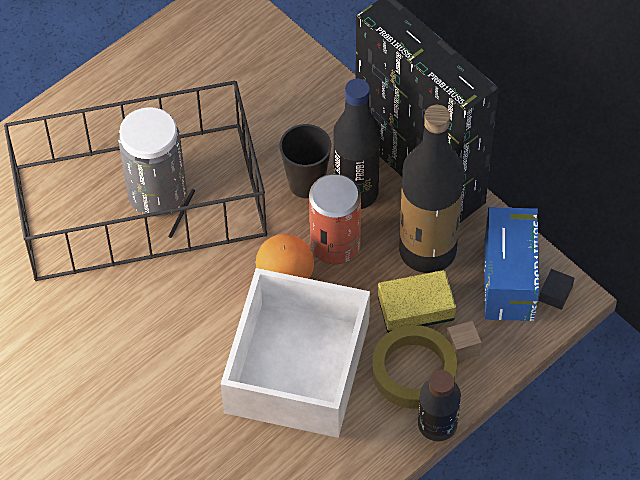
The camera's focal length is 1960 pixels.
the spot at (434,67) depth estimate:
7.9ft.
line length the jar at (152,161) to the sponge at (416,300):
1.2ft.
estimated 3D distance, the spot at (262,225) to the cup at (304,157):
0.4ft.
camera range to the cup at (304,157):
8.6ft.
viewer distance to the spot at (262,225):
8.5ft.
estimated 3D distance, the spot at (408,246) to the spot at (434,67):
0.8ft.
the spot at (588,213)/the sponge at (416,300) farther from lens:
The spot at (588,213).
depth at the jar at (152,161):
8.2ft.
